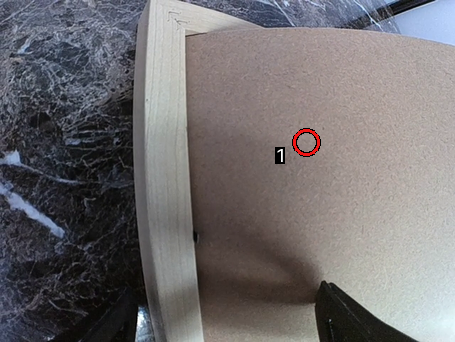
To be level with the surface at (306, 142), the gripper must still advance 3.2 centimetres.
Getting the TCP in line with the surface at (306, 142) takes 3.3 centimetres right and 5.8 centimetres up.
